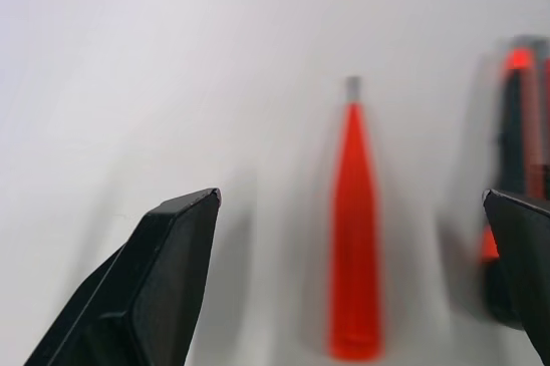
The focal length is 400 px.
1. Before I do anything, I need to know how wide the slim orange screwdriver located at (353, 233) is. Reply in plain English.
Looks like 15 millimetres.
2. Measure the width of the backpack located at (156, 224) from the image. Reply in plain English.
I can't answer that: there isn't a backpack in the photo.
